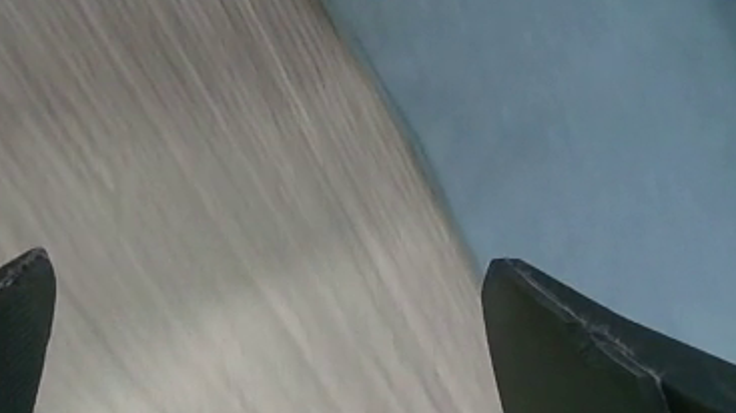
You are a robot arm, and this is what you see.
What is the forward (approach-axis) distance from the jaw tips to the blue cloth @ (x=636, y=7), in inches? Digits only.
3.7
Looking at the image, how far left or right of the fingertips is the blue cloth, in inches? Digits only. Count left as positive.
-3.9
